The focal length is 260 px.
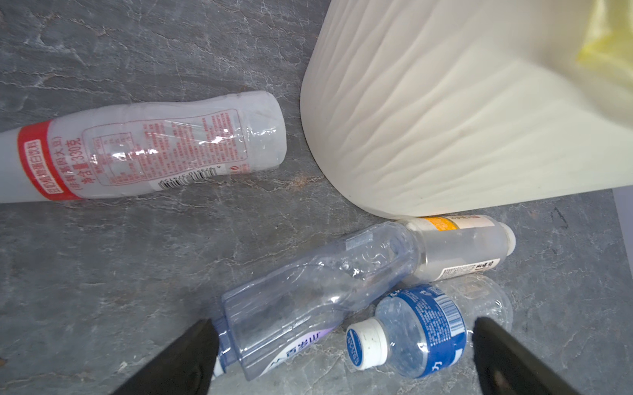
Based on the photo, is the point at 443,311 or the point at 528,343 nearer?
the point at 443,311

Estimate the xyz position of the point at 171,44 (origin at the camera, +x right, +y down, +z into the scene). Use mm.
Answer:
(-128, -128, 238)

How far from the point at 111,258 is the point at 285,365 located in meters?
0.147

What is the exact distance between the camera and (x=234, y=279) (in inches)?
8.49

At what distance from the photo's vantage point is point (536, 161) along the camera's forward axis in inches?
4.38

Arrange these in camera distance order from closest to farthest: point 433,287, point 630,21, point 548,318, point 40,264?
point 630,21, point 40,264, point 433,287, point 548,318

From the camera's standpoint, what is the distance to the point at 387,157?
0.565ft

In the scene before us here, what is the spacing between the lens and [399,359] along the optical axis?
202 mm

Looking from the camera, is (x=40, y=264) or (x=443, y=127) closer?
(x=443, y=127)

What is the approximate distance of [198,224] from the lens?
0.215 meters

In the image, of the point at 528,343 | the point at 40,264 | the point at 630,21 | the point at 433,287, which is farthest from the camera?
the point at 528,343

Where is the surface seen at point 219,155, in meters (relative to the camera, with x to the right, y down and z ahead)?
(-0.064, -0.026, 0.178)

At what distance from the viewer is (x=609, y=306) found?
403mm

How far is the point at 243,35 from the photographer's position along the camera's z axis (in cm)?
26.5

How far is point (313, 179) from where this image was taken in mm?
258

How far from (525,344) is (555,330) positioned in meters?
0.075

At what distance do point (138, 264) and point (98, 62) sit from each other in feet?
0.497

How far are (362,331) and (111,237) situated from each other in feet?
0.628

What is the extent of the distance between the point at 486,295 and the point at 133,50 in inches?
14.70

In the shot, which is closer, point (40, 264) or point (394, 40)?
point (394, 40)

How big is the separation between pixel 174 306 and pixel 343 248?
13.0cm

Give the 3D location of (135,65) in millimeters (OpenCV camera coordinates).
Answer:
(-148, -103, 224)

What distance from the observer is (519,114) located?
0.318ft
